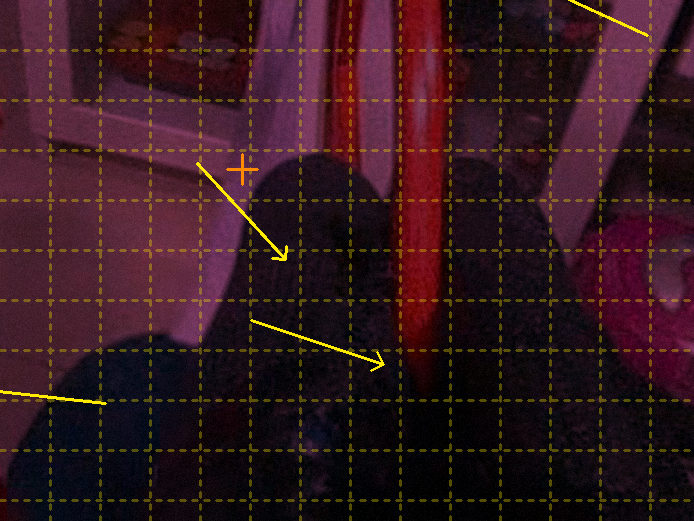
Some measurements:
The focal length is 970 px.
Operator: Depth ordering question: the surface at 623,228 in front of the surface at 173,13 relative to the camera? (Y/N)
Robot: Y
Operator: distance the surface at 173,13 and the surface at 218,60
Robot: 3.7 inches
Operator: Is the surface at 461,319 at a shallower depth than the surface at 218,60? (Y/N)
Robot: Y
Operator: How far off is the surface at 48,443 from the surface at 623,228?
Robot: 24.0 inches
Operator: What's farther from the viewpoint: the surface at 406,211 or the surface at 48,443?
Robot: The surface at 48,443
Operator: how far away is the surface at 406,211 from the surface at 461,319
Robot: 0.4 inches
